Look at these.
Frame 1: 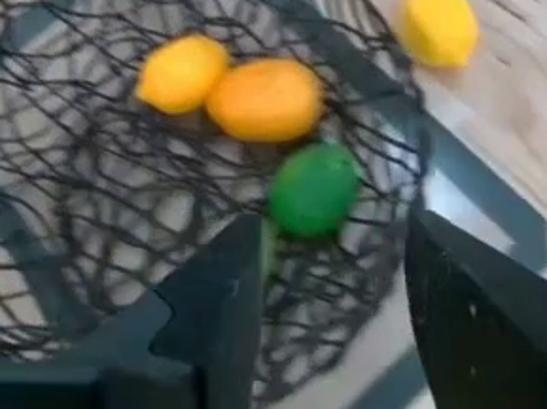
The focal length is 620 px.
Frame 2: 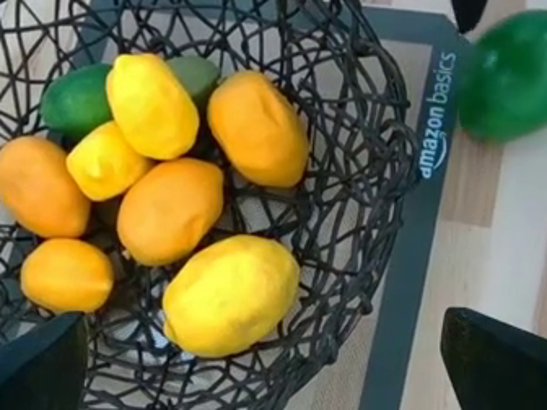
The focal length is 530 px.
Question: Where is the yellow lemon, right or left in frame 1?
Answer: right

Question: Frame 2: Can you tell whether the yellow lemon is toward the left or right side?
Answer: left

